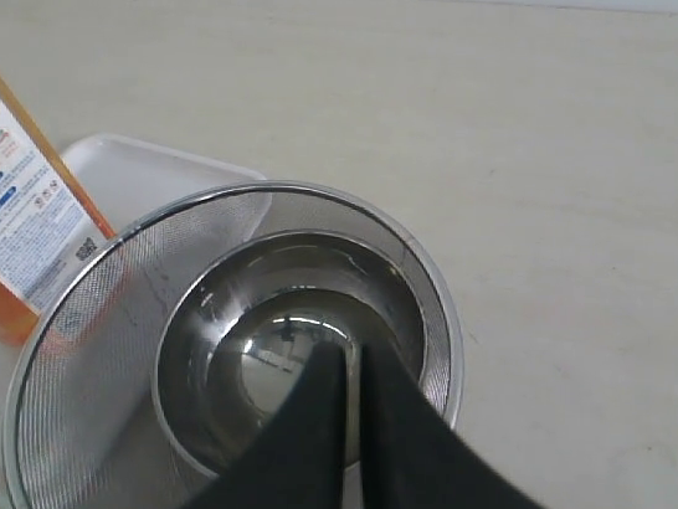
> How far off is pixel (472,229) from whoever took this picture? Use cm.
About 43 centimeters
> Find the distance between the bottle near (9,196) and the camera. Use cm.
About 32 centimeters
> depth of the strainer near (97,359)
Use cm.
About 36 centimeters
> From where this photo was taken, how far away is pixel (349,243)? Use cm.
About 35 centimeters
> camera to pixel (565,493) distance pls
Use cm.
About 32 centimeters
